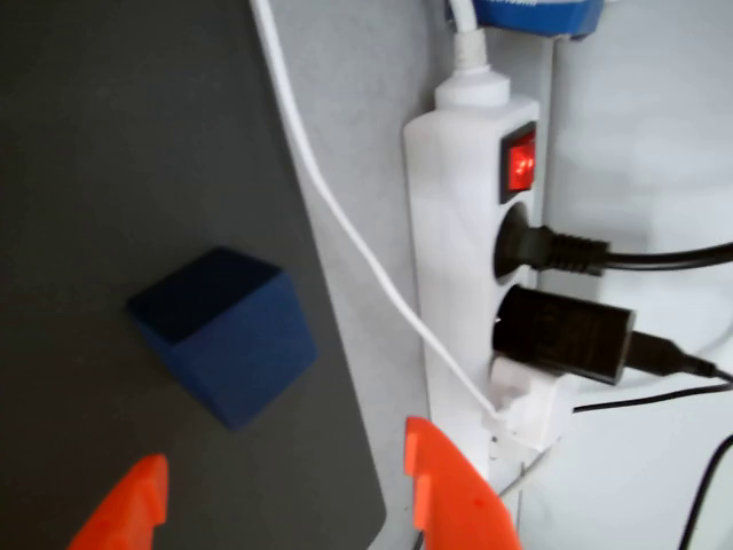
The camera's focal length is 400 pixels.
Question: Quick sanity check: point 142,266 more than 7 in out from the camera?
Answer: Nope

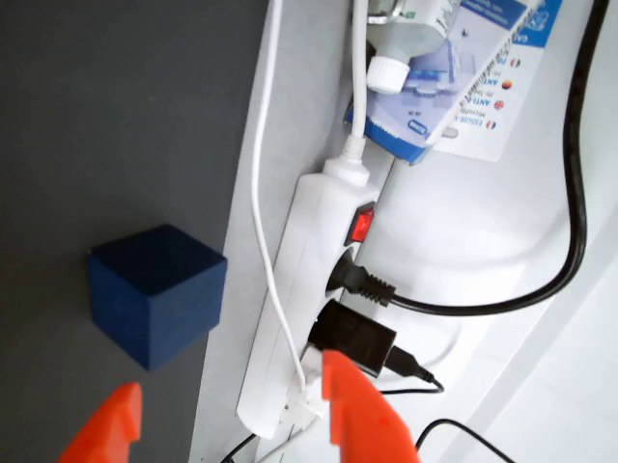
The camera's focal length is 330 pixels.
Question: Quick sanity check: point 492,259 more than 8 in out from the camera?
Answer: Yep

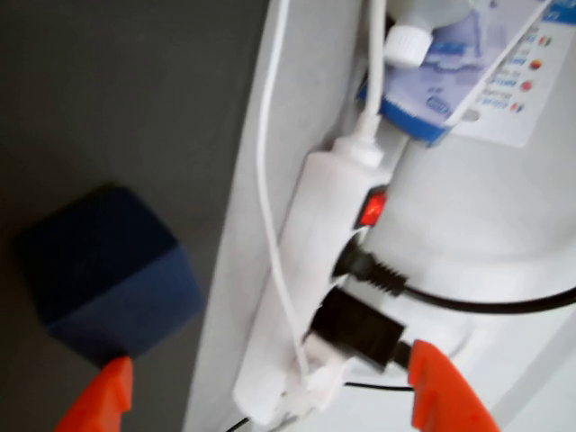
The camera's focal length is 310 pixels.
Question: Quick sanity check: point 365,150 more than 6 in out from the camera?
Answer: Yep

